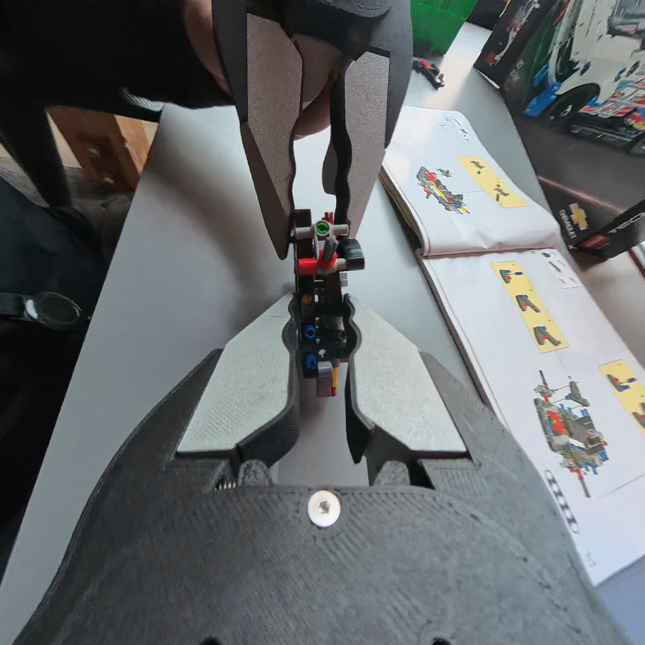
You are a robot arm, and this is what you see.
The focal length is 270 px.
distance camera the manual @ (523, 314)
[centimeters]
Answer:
26.2 cm
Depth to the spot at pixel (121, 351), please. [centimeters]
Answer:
17.4 cm
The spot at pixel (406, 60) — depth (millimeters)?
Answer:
139 mm
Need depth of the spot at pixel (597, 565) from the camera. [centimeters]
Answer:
17.9 cm
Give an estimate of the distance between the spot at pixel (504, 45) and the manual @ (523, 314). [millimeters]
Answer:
527 mm
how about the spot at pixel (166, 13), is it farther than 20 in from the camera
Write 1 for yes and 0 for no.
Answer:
0
